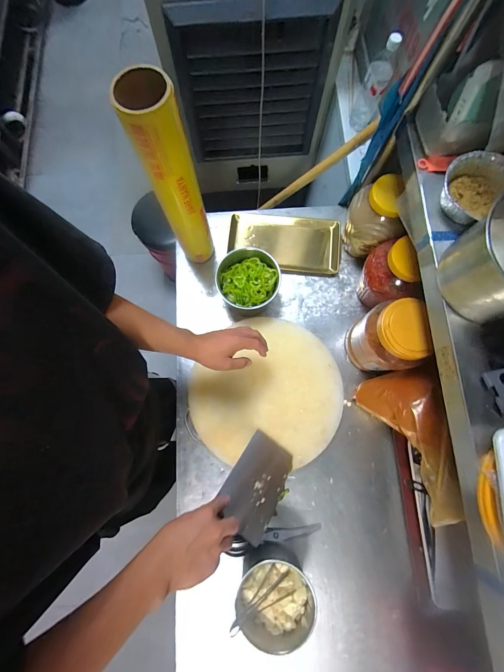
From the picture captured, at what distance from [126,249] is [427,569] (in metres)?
1.873

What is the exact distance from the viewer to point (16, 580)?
0.761 ft

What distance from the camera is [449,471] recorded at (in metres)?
0.486

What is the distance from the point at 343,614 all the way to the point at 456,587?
0.776ft

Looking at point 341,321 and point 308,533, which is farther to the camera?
point 341,321

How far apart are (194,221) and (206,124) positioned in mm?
812

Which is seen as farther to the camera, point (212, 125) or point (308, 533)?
point (212, 125)

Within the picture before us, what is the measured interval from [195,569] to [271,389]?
14.72 inches

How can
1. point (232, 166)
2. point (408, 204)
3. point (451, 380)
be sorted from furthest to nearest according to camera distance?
point (232, 166) > point (408, 204) > point (451, 380)

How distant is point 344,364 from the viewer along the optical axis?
718 mm

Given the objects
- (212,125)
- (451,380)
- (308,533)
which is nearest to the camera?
(451,380)

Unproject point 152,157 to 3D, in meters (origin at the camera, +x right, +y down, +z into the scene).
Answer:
(-0.155, -0.276, 0.432)

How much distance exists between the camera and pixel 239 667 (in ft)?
1.877

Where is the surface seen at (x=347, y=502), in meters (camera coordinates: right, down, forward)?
(0.224, 0.391, 0.635)

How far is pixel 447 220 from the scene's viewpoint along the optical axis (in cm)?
49.9

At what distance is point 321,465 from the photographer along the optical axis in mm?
653

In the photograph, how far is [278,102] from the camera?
1.134 metres

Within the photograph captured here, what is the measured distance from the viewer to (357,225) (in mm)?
697

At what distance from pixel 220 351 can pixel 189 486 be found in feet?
1.203

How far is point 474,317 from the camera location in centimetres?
43.2

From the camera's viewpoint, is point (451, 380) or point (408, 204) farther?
point (408, 204)

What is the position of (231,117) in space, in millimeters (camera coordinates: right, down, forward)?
(-84, -890, 1148)

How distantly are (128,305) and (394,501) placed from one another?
27.54 inches
